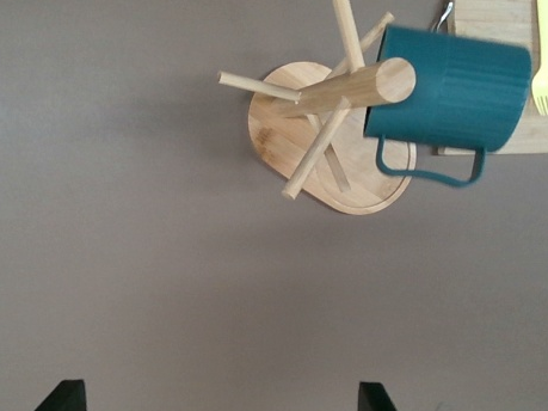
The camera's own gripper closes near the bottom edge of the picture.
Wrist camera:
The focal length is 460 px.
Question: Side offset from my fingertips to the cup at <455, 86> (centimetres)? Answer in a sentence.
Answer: To line the gripper up with the cup at <455, 86>, it needs to move 13.7 centimetres to the right.

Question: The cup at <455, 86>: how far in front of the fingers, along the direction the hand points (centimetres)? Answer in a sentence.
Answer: For the fingertips to be even with the cup at <455, 86>, the arm must advance 13.4 centimetres.

